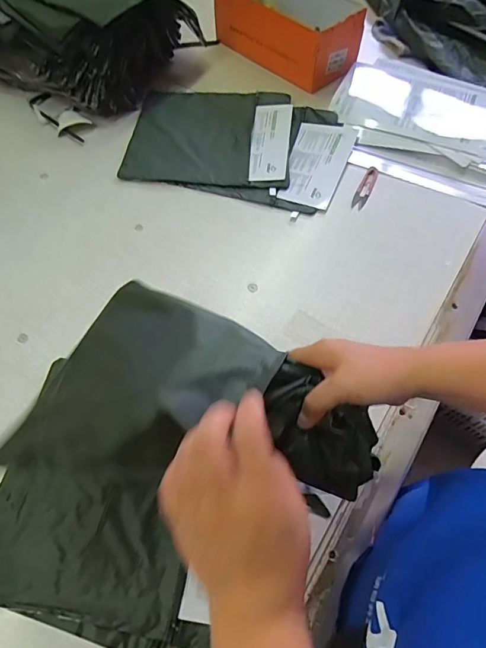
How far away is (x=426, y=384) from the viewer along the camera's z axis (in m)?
0.33

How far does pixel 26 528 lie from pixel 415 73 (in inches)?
42.75

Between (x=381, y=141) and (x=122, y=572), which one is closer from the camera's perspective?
(x=122, y=572)

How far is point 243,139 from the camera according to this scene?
77.0 cm

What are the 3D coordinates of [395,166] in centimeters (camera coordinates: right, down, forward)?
(27.8, -28.7, 75.3)

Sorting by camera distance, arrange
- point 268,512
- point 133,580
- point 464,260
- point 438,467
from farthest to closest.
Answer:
point 464,260
point 438,467
point 133,580
point 268,512

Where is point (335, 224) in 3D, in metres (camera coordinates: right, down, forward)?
(0.152, -0.163, 0.678)

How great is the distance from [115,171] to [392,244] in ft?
1.63

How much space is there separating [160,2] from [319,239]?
52.9 centimetres

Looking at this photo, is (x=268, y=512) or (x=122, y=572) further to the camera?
(x=122, y=572)

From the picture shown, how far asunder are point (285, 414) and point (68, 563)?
0.29 m

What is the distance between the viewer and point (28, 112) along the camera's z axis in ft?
2.69

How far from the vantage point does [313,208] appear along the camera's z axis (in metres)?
0.69

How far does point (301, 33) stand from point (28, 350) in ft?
2.42

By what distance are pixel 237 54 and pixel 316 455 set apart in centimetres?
92.4

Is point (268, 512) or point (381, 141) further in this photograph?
point (381, 141)

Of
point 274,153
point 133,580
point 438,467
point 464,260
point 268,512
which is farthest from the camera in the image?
point 274,153

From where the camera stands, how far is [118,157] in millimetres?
761

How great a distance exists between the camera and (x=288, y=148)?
74.2 cm

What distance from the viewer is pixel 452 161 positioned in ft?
2.47

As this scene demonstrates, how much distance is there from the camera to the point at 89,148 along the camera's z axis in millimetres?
768

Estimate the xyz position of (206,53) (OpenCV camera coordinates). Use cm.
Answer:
(-7.9, -58.6, 89.5)

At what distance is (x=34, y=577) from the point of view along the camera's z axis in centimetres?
42.1
